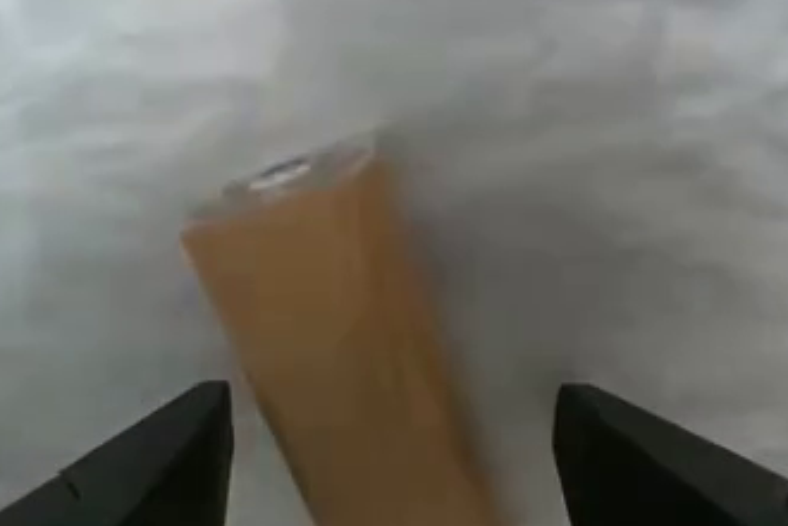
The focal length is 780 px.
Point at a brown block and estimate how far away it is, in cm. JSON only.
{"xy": [297, 245], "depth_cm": 9.3}
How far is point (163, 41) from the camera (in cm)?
10.0
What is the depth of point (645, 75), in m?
0.10
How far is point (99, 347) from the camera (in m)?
0.12
